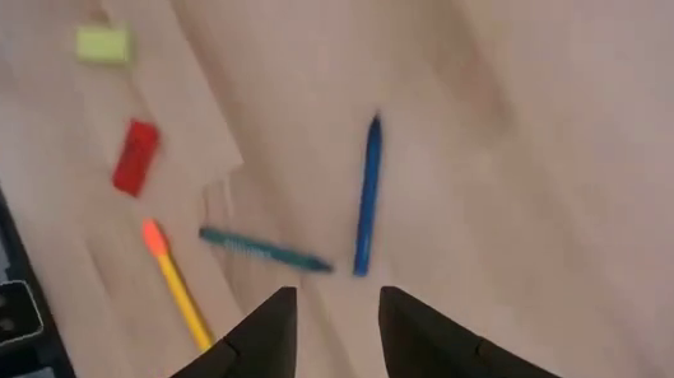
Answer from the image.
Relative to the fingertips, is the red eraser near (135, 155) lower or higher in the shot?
In the shot, the red eraser near (135, 155) appears higher than the fingertips.
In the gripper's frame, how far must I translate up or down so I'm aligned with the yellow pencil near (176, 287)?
Move the gripper 0.071 m down.
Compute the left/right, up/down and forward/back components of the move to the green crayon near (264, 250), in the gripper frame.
Shift 0.035 m to the left, 0.041 m down and 0.132 m forward.
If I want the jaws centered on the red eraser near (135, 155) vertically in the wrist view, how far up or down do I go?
Looks like 0.007 m up.
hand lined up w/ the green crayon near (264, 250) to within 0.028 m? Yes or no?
No.
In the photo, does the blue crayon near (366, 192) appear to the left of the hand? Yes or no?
No.
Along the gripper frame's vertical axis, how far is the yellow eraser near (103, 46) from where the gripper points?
Around 0.076 m up, I think.
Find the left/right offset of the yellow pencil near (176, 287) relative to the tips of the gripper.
0.094 m to the left, roughly.
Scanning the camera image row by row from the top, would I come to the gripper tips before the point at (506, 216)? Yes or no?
No.
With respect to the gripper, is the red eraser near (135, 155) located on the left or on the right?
Left.
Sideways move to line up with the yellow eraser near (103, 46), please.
About 0.149 m to the left, I think.
